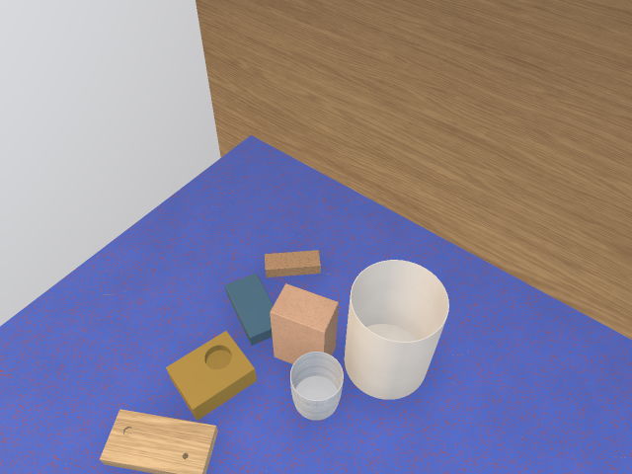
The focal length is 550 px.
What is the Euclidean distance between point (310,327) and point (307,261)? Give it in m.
0.19 m.
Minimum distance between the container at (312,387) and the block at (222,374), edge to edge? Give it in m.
0.05 m.
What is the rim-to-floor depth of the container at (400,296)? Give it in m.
0.14 m.
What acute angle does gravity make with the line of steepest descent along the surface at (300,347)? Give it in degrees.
0 degrees.
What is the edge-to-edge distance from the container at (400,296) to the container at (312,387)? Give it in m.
0.02 m.
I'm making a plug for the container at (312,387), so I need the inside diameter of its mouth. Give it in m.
0.06 m.
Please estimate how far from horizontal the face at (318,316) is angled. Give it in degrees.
0 degrees.
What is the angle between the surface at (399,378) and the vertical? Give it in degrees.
0 degrees.
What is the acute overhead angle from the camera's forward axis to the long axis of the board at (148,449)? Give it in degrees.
81 degrees.
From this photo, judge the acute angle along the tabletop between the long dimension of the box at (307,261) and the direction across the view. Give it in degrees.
6 degrees.
